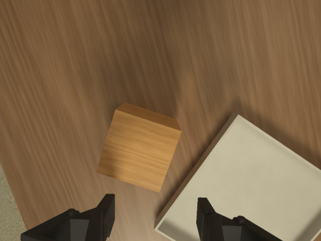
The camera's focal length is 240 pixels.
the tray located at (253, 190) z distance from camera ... 9 inches.
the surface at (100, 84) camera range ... 8 inches.
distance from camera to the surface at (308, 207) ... 9 inches.
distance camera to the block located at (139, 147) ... 7 inches.
